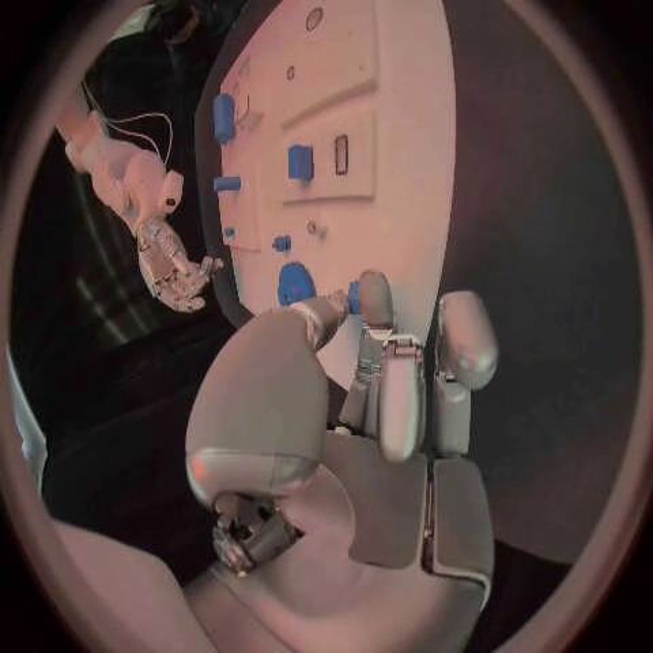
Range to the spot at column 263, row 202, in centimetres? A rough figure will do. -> roughly 21 centimetres
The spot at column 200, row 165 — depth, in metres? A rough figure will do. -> roughly 0.39 metres
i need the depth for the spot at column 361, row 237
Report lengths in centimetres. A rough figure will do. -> roughly 14 centimetres
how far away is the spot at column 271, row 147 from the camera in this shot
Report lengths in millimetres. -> roughly 171 millimetres
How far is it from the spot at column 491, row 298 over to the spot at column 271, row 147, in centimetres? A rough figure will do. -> roughly 24 centimetres
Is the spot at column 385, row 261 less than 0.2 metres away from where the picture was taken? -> yes
